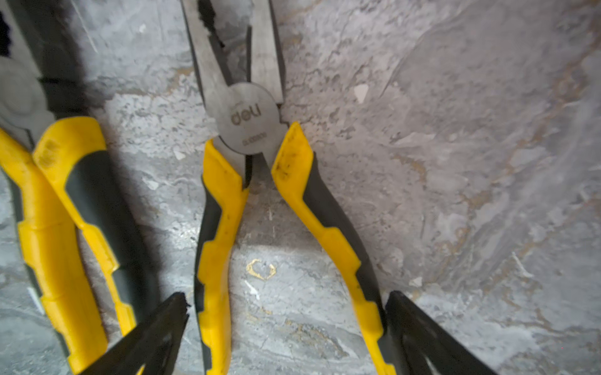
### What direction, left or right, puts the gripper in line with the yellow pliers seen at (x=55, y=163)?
I'm going with left.

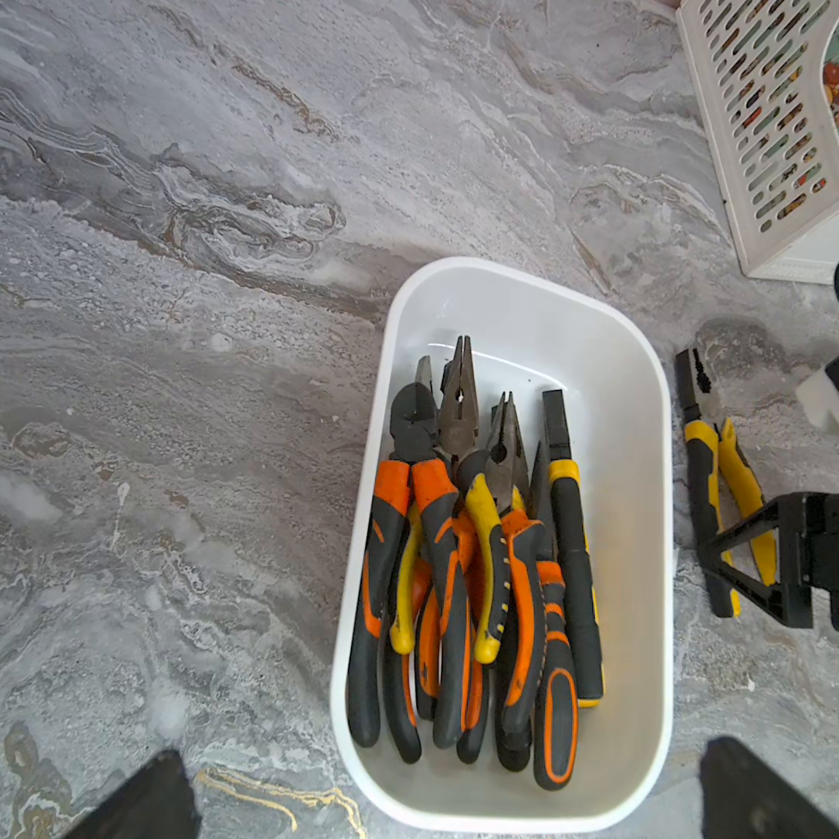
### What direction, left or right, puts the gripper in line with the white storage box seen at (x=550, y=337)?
I'm going with right.

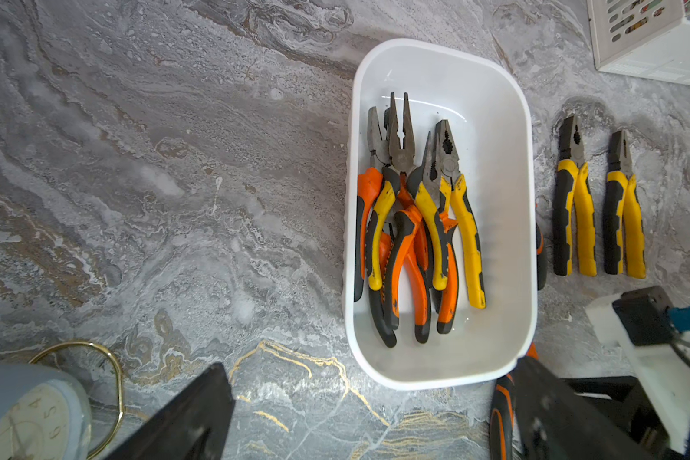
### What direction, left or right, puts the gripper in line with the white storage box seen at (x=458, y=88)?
I'm going with right.

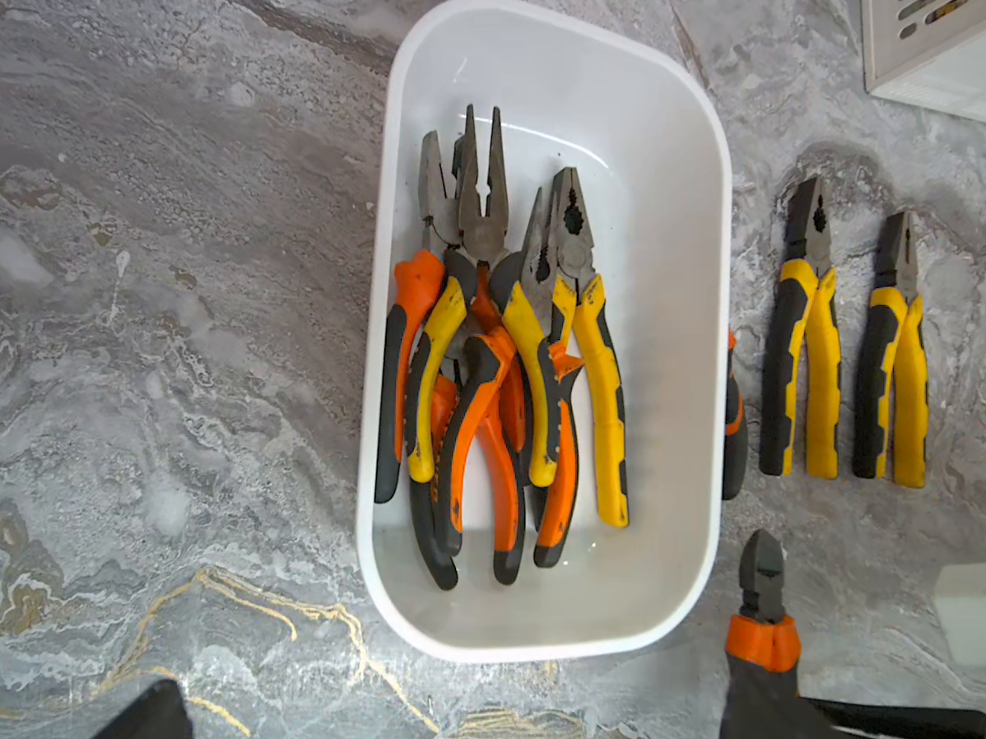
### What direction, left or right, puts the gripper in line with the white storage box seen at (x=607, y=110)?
I'm going with right.

